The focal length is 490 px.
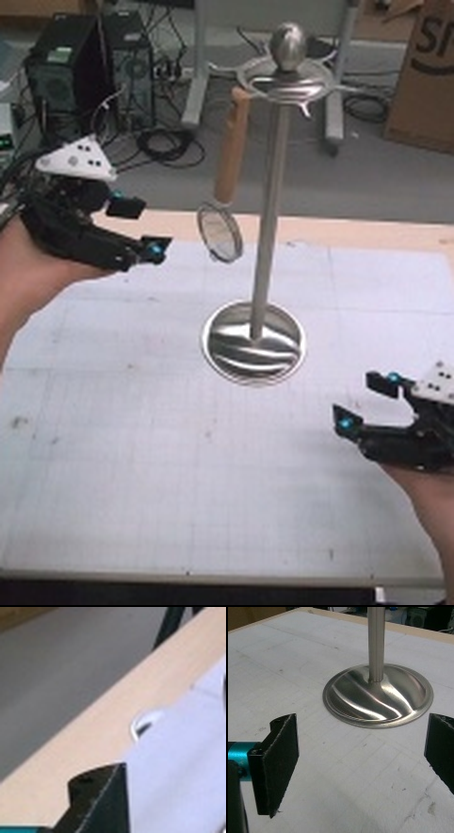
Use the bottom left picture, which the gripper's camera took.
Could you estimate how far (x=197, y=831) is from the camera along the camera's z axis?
0.373 m

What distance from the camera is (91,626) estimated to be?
177.8 cm

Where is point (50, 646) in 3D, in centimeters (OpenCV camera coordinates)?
(-19.2, -23.8, 172.5)

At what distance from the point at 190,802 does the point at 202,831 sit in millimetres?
31

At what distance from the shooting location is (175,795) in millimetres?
404

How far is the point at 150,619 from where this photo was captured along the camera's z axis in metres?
1.750

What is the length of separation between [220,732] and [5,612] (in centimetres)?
149.1

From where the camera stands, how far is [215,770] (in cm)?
41.4

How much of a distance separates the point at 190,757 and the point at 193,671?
0.430 ft

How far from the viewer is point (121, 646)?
165.7 centimetres

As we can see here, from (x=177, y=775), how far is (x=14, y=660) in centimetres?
135.2

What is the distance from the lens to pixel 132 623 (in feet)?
5.723

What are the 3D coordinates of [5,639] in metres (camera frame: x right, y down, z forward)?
(-0.348, -0.266, 1.802)

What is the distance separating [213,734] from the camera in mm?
445

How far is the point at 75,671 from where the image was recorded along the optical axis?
160.1 cm

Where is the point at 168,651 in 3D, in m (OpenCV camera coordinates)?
(0.066, -0.079, 0.571)
